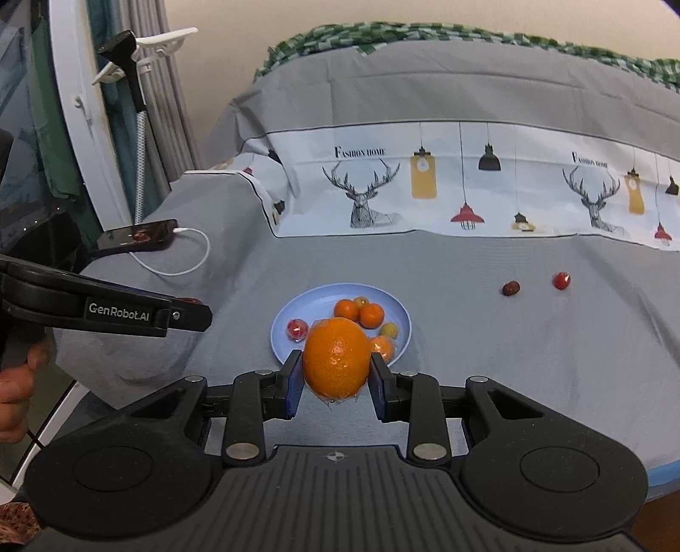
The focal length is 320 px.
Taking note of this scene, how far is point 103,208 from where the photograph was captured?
0.960m

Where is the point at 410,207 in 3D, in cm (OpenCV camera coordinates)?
(17.2, -18.6, 72.6)

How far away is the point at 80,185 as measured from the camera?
1032 mm

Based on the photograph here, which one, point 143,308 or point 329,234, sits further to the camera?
point 329,234

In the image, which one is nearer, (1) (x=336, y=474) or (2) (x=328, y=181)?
(1) (x=336, y=474)

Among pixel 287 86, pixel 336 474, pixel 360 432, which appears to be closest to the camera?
pixel 336 474

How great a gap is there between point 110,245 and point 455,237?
66.0 cm

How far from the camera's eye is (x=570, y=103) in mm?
535

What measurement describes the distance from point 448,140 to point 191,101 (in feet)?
3.084

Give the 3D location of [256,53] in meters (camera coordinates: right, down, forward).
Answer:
(-0.265, -0.757, 0.808)

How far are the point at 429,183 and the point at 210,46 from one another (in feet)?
2.949

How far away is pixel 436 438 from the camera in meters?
0.062

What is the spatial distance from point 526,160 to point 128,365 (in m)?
0.884

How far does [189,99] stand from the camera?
96.5 centimetres

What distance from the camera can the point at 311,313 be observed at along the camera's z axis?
0.498 metres

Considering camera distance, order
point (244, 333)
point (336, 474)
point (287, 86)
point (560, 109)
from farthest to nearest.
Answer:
point (287, 86) → point (560, 109) → point (244, 333) → point (336, 474)

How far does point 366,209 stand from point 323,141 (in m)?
0.212

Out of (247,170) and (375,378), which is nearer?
(375,378)

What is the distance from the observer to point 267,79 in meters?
0.730

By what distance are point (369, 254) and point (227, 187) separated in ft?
1.055

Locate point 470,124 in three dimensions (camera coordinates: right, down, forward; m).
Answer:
(0.319, -0.386, 0.644)

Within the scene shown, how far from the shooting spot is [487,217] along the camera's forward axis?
66.9cm

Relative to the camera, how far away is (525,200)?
2.161 feet
